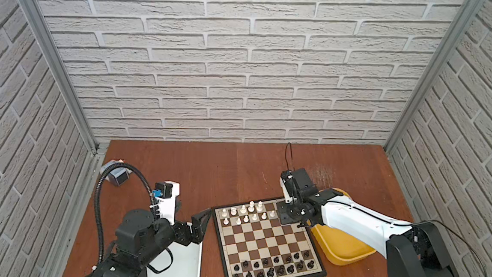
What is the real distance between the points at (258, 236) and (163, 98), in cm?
59.2
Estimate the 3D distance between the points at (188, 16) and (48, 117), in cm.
53.2
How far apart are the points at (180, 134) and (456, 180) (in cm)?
94.3
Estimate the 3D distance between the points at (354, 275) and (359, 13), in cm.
76.1
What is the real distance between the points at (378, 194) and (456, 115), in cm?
34.6
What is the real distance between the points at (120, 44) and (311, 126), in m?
0.74
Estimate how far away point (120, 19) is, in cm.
89.9
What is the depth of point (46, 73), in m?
0.96
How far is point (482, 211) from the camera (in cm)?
81.9
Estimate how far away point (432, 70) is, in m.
1.00
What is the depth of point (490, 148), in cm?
80.2
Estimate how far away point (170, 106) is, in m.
1.15
